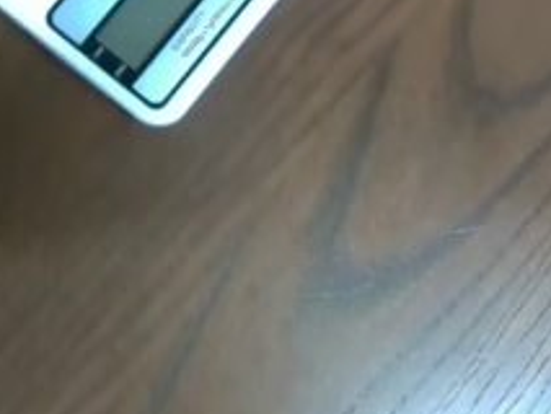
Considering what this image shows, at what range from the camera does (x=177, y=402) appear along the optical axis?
32.5cm

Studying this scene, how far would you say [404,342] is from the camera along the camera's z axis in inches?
13.04

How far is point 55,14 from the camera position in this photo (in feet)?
1.032

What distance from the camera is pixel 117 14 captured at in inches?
12.51

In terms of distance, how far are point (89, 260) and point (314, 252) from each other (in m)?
0.088

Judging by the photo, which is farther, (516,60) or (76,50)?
(516,60)

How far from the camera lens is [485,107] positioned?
34.1 centimetres

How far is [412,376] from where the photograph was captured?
330mm

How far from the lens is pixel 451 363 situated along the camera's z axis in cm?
33.1

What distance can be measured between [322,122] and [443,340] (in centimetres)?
9.9

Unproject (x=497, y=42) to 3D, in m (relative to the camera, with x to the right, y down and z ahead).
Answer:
(0.091, -0.068, 0.344)

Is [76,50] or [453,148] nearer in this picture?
[76,50]

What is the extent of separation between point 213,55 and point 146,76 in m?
0.027

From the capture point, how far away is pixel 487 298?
13.16 inches

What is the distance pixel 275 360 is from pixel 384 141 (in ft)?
0.319

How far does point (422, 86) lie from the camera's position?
0.341 m

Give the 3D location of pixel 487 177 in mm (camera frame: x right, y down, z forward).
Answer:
(85, -12, 339)

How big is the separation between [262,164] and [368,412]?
10.6cm

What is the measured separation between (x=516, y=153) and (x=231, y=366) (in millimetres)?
142

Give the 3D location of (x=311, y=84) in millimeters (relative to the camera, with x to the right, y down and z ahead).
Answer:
(15, -50, 339)
